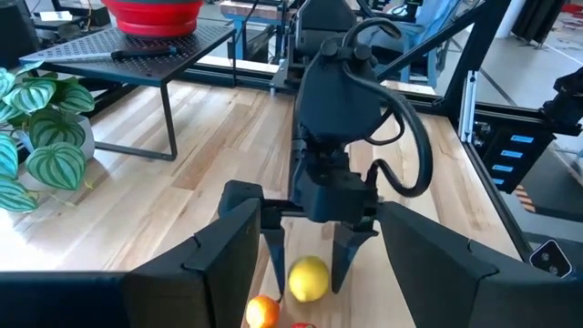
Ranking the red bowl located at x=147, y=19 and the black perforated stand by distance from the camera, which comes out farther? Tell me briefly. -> Probably the red bowl.
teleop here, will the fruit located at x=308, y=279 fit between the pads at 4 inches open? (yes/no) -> Yes
